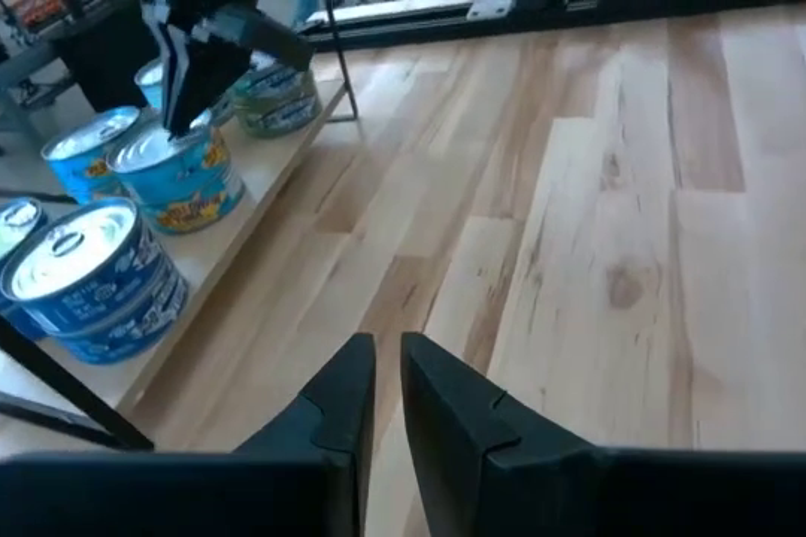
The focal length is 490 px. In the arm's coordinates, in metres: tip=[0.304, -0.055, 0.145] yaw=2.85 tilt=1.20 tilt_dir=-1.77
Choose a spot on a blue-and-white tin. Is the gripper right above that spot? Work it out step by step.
Blue-and-white tin: pixel (78, 273)
Spot straight below the gripper: below the image
Gap right in the image ≈ -0.169 m
Gap up in the image ≈ 0.121 m
Image right, in the arm's axes = (cos(yaw), sin(yaw)) = (cos(2.85), sin(2.85)) = (-0.958, 0.287)
Image up, in the arm's axes = (-sin(yaw), cos(yaw)) = (-0.287, -0.958)
Move = gap right × image right + gap up × image up = -0.169 × (-0.958, 0.287) + 0.121 × (-0.287, -0.958) = (0.127, -0.164) m
New position = tip + move = (0.304, -0.055) + (0.127, -0.164) = (0.431, -0.219) m
Length of the move = √(0.127² + (-0.164)²) = 0.207 m
Lined up (within 0.02 m)? 0.207 ≥ 0.02, so no
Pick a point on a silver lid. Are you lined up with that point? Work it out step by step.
Silver lid: pixel (111, 124)
Spot straight below the gripper: below the image
Gap right in the image ≈ -0.227 m
Gap up in the image ≈ 0.319 m
Image right, in the arm's axes = (cos(yaw), sin(yaw)) = (cos(2.85), sin(2.85)) = (-0.958, 0.287)
Image up, in the arm's axes = (-sin(yaw), cos(yaw)) = (-0.287, -0.958)
Move = gap right × image right + gap up × image up = -0.227 × (-0.958, 0.287) + 0.319 × (-0.287, -0.958) = (0.126, -0.371) m
New position = tip + move = (0.304, -0.055) + (0.126, -0.371) = (0.430, -0.426) m
Length of the move = √(0.126² + (-0.371)²) = 0.392 m
Lined up (within 0.02 m)? 0.392 ≥ 0.02, so no
